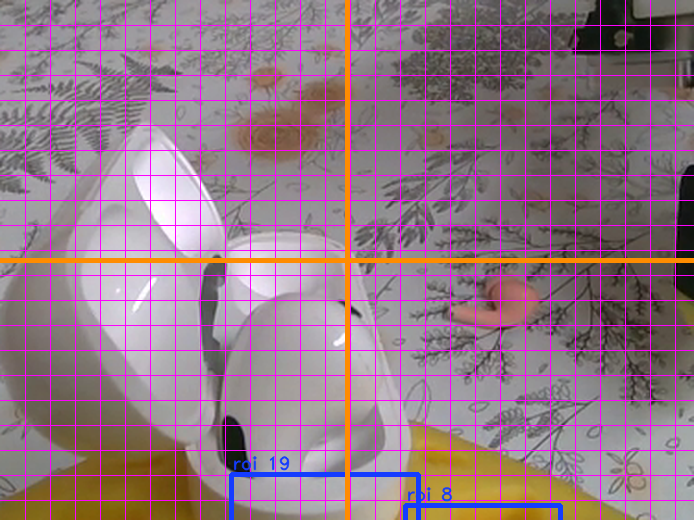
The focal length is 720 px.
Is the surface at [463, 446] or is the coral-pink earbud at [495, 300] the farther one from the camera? coral-pink earbud at [495, 300]
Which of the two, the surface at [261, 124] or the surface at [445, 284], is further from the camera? surface at [261, 124]
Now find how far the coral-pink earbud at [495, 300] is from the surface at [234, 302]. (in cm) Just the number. 19.9
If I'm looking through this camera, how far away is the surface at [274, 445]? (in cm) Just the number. 6.7
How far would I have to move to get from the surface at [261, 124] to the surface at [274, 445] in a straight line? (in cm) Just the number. 31.8
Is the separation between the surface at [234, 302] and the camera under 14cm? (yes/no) Yes
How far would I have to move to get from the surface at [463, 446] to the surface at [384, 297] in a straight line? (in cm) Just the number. 20.7
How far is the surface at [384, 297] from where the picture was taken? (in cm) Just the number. 28.7
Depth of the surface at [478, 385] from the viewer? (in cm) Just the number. 25.9
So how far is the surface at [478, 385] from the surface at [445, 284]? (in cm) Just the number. 4.8
